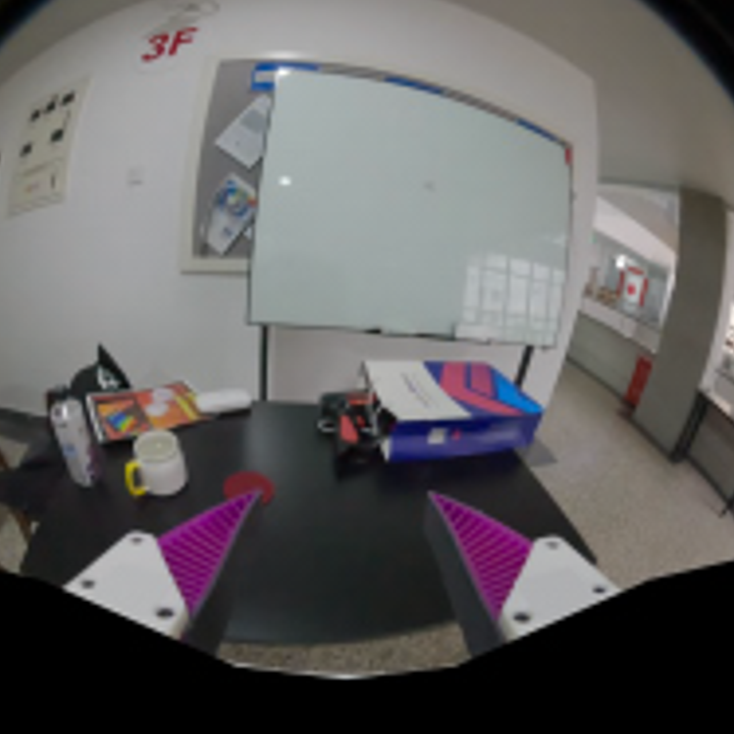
Operator: Could you check if the whiteboard @ column 410, row 206 is closer to the camera than 60 cm? (yes/no)
Write "n/a" for anything that's not in the picture.
Robot: No.
